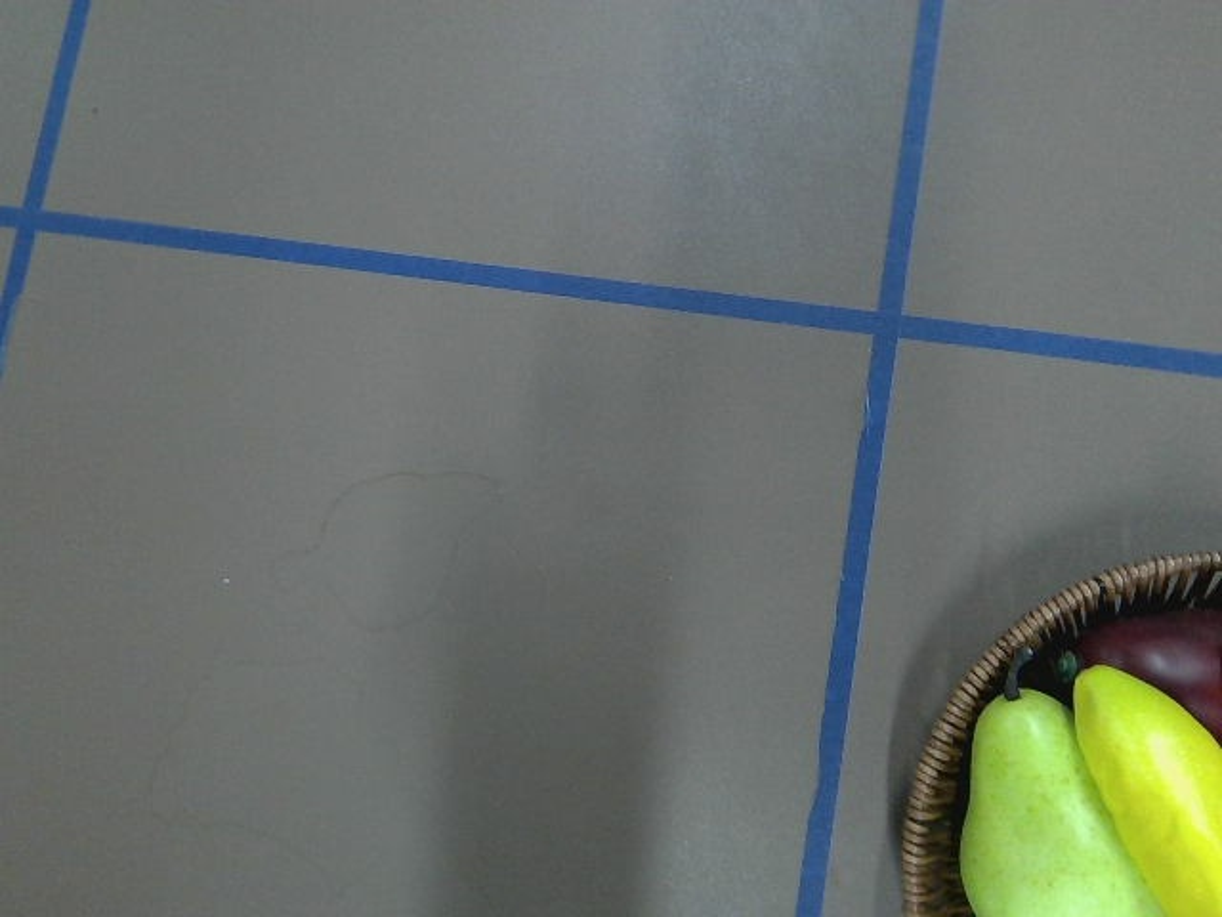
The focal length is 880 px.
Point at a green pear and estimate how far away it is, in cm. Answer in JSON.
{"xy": [1041, 851], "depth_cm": 28.6}
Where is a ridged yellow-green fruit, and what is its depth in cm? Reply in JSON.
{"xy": [1152, 759], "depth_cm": 26.5}
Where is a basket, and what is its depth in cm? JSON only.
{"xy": [1159, 583], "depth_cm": 32.0}
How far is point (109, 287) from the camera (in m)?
0.409
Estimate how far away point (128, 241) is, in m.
0.410
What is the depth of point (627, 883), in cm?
36.0
